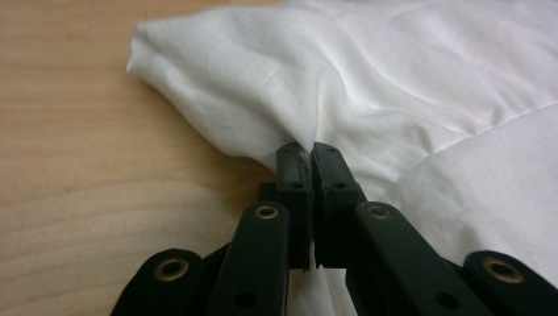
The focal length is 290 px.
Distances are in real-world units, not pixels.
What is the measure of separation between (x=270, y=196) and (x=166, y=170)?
0.07 meters

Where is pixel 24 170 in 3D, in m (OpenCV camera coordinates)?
(-0.111, 0.005, 0.123)

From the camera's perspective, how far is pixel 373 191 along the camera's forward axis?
0.15 metres

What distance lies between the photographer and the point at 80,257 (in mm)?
110

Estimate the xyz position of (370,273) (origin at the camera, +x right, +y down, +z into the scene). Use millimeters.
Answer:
(21, 26, 65)

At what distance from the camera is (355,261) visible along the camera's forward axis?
0.07 m

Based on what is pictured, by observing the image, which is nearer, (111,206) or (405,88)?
(111,206)

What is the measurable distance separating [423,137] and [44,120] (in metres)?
0.21

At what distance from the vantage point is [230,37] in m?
0.14

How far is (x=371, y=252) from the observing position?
0.06m

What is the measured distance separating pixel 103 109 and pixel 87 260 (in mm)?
78

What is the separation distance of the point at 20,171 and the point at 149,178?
0.173ft

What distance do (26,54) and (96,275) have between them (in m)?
0.14

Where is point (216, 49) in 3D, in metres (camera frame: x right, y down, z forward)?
(-0.029, -0.051, 0.134)

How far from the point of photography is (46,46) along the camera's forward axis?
16.5cm

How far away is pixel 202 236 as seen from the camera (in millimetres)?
124

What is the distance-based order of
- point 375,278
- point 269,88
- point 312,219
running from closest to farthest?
point 375,278 → point 312,219 → point 269,88

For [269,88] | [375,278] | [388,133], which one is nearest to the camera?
[375,278]

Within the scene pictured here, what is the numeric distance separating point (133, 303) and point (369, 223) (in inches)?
2.03

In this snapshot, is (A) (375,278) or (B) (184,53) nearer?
(A) (375,278)

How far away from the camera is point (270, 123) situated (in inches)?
4.74

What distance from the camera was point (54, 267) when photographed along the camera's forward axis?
0.11 m

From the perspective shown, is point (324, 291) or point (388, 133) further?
point (388, 133)
